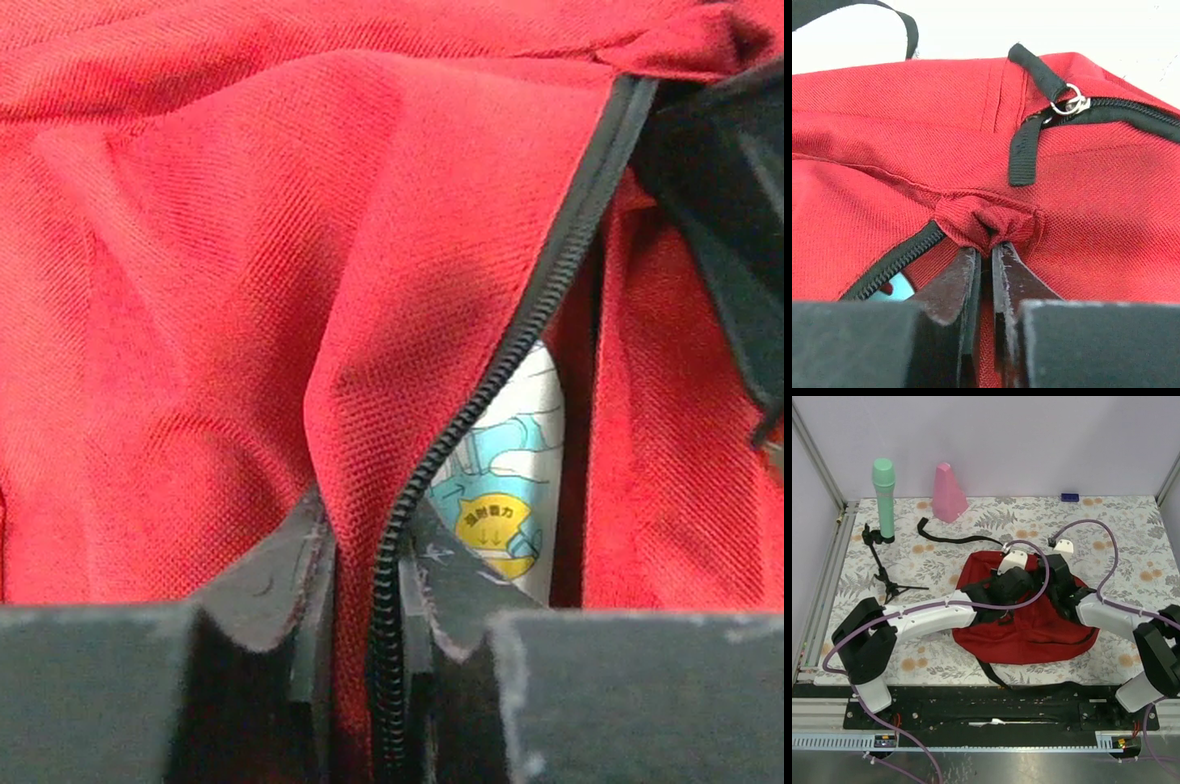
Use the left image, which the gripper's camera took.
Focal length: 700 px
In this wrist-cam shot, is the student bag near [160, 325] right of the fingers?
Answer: No
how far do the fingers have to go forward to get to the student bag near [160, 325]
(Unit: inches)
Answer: 1.3 in
